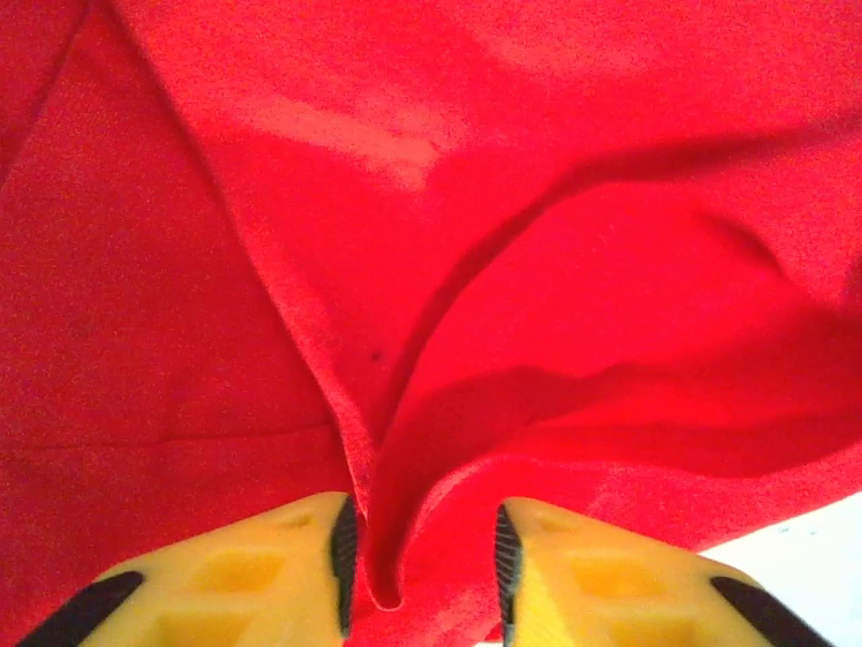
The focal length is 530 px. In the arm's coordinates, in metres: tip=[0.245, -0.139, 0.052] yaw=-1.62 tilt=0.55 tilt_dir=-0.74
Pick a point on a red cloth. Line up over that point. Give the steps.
Red cloth: pixel (286, 286)
Where the gripper would land: (379, 472)
Error right in the picture ≈ -0.020 m
Error up in the picture ≈ 0.042 m
Picture right, in the arm's axes = (cos(yaw), sin(yaw)) = (cos(-1.62), sin(-1.62)) = (-0.049, -0.999)
Picture up, in the arm's axes = (-sin(yaw), cos(yaw)) = (0.999, -0.049)
Move = error right × picture right + error up × picture up = -0.020 × (-0.049, -0.999) + 0.042 × (0.999, -0.049) = (0.043, 0.018) m
Goal = tip + move = (0.245, -0.139) + (0.043, 0.018) = (0.288, -0.121) m
Length of the move = √(0.043² + 0.018²) = 0.047 m
Lined up before the move (within 0.02 m)? 0.047 ≥ 0.02, so no
